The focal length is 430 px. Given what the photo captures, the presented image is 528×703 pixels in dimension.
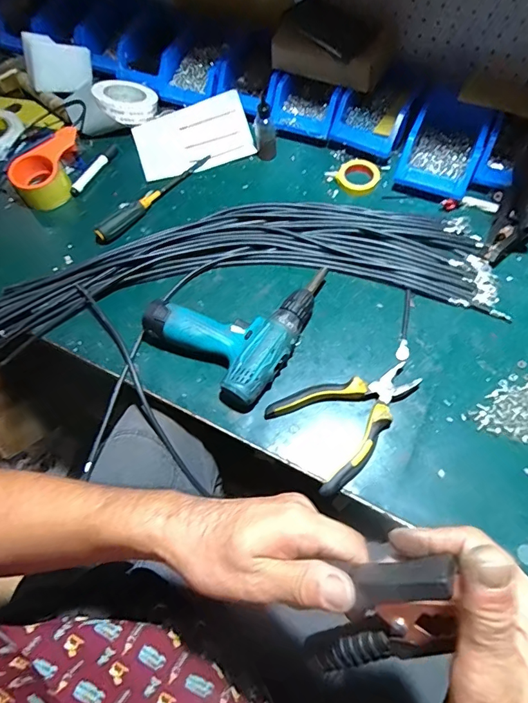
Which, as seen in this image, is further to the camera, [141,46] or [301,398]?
[141,46]

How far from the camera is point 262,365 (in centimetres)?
54.6

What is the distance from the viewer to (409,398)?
55.9 centimetres

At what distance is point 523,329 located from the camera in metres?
0.60

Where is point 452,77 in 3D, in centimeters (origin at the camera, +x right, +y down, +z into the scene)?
(33.6, -48.7, 74.5)

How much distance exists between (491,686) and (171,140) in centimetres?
86.8

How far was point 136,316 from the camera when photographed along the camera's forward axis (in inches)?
25.16

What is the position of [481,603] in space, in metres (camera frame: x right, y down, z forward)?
(0.096, 0.112, 0.190)

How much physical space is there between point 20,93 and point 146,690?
1.08 metres

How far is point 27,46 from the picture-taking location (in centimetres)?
82.5

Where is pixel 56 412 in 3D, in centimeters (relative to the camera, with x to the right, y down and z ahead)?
(-45.9, 13.6, 95.0)

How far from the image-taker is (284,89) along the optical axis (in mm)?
777

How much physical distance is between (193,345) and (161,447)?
0.481 feet

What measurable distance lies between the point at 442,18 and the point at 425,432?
67.6 centimetres

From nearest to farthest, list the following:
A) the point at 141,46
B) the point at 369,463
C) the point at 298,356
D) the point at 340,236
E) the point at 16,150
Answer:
the point at 369,463, the point at 298,356, the point at 340,236, the point at 16,150, the point at 141,46

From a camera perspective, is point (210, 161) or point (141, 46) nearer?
point (210, 161)

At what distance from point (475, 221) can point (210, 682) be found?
2.300 ft

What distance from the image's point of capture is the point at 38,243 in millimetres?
729

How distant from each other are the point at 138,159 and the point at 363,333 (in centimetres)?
52.6

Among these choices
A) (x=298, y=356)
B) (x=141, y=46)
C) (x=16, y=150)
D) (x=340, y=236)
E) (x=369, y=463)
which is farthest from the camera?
(x=141, y=46)

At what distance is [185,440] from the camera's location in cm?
62.4

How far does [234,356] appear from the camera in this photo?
561 millimetres

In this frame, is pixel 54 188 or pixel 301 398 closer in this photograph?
pixel 301 398
